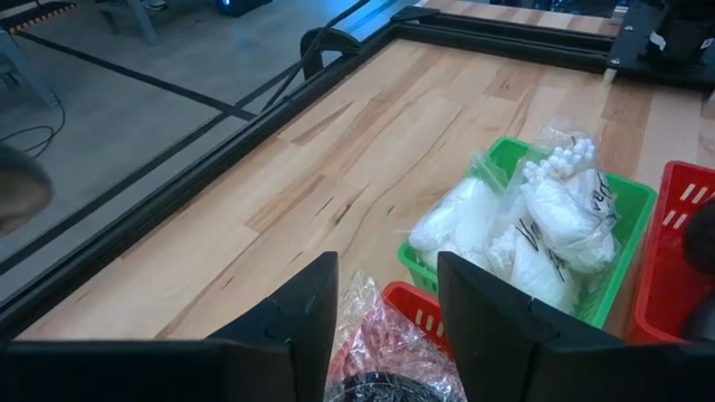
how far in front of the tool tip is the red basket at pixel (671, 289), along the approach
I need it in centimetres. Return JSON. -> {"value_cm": 12}
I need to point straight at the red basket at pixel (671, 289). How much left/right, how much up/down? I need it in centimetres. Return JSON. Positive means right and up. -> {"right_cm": 21, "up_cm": -9}
